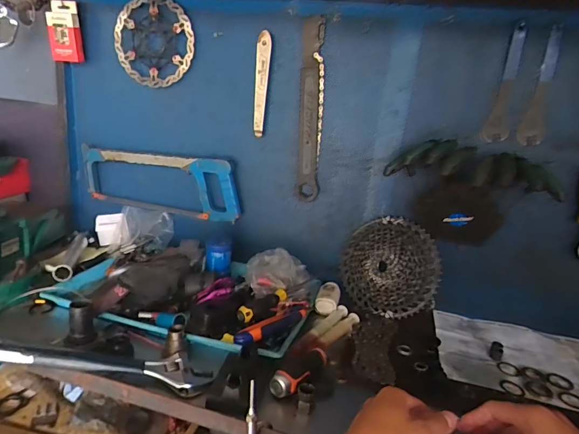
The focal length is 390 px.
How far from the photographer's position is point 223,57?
0.777 metres

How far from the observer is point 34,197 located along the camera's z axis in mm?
1064

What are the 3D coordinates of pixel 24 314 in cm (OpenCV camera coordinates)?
(-46.3, 17.0, 67.6)

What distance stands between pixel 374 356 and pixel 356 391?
8.5 cm

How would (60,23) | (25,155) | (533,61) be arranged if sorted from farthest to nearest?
(25,155)
(60,23)
(533,61)

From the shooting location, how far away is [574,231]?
660mm

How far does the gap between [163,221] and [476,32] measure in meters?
0.725

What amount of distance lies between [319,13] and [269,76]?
146 mm

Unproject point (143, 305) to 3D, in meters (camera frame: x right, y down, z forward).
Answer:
(-0.266, 0.161, 0.702)

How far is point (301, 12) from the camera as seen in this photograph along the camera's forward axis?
2.319 feet

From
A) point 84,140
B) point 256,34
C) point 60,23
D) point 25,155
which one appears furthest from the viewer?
point 25,155

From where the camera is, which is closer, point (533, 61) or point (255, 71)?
point (533, 61)

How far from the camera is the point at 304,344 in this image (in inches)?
23.91

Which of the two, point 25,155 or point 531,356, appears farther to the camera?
point 25,155

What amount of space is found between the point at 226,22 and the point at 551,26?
558 mm

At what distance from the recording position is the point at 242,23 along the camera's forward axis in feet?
2.427

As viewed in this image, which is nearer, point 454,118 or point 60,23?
point 454,118

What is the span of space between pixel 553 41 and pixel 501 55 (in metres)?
0.073

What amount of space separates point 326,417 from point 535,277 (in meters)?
0.555

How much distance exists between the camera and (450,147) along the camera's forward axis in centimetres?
61.7

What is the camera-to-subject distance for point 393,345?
26.47 inches

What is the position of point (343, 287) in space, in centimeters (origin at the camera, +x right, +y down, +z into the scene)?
(11.2, 14.8, 80.7)

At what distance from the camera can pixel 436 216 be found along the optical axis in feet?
2.336
